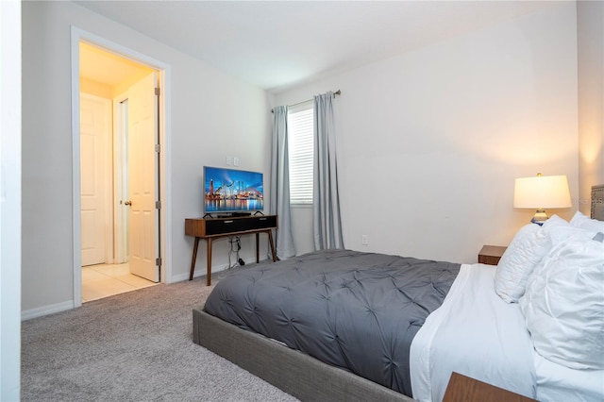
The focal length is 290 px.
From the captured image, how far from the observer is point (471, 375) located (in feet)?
3.08

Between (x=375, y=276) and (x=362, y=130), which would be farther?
(x=362, y=130)

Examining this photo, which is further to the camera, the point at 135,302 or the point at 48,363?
the point at 135,302

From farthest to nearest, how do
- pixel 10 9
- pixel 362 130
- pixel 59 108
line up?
pixel 362 130
pixel 59 108
pixel 10 9

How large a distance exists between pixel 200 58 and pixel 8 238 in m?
3.62

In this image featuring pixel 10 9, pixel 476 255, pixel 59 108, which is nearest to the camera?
pixel 10 9

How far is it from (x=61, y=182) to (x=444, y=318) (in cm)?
312

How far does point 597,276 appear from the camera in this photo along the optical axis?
2.78 feet

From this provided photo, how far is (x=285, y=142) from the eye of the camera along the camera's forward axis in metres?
4.52

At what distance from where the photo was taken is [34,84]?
2400 millimetres

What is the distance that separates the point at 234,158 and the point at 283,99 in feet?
4.37

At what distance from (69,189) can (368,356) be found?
9.46 ft

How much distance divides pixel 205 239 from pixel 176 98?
1.72m

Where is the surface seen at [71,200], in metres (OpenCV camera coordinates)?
(-2.11, 0.00, 2.62)

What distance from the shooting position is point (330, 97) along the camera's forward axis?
404 centimetres

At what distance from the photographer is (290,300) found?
57.8 inches

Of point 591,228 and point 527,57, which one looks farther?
point 527,57

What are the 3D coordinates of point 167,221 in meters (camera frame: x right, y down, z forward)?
(-1.57, 0.24, 3.35)

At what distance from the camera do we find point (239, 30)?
3012mm

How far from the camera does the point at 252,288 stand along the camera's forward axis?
166cm

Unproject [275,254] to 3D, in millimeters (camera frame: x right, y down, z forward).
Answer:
(-405, 804, 4328)

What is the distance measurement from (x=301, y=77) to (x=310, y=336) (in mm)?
3715

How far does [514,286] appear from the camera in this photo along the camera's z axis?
132 centimetres
